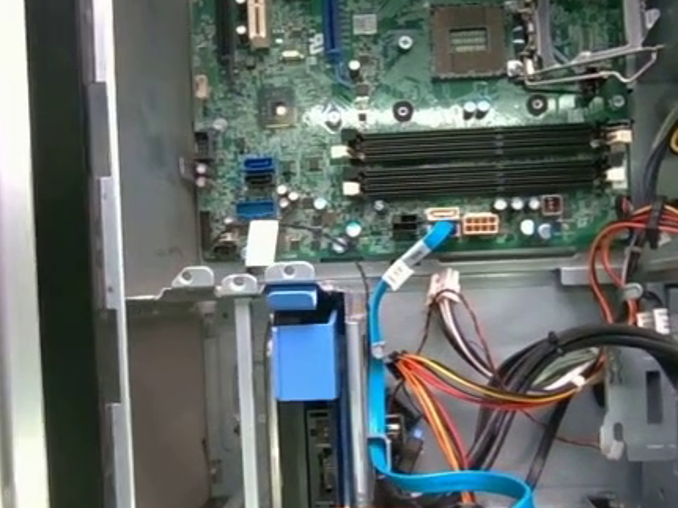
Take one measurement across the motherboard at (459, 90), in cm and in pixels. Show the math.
Real size ≈ 24.3 cm
Opposite edges: (194, 90), (626, 90)
Apparent size = 626 − 194 = 432 px
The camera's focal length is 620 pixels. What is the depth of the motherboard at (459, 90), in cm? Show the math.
Depth = focal length × real size ÷ apparent size = 620 × 24.3 ÷ 432 = 34.9 cm
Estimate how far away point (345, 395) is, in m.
0.227
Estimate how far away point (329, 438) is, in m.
0.220
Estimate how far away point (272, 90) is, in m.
0.355
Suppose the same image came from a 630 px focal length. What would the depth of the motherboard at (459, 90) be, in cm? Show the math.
Depth = focal length × real size ÷ apparent size = 630 × 24.3 ÷ 432 = 35.4 cm
